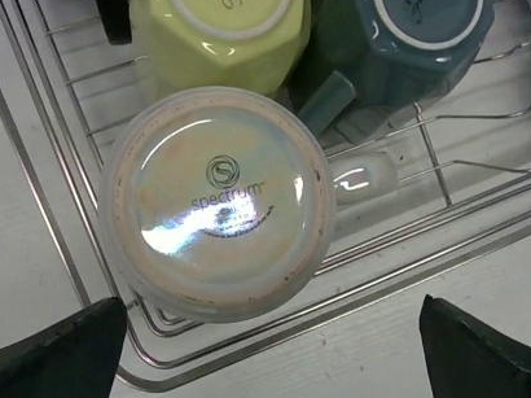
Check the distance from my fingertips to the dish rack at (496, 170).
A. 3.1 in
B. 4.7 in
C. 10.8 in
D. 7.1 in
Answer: C
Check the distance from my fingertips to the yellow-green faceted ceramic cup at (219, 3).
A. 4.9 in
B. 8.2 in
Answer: A
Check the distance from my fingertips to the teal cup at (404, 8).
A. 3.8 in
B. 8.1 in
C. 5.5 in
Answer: C
